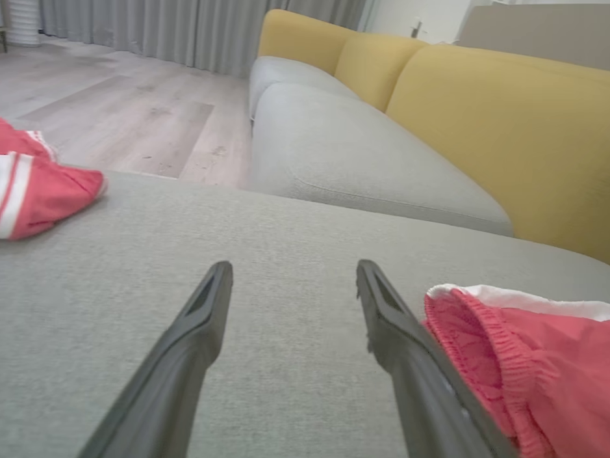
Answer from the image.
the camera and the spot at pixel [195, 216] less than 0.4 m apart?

Yes.

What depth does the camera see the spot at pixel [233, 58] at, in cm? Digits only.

331.5

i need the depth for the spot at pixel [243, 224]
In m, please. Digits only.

0.331

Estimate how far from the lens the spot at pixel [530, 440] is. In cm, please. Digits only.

18.4

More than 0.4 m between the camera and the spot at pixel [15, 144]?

No.

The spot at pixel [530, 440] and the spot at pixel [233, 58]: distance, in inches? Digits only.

148.1

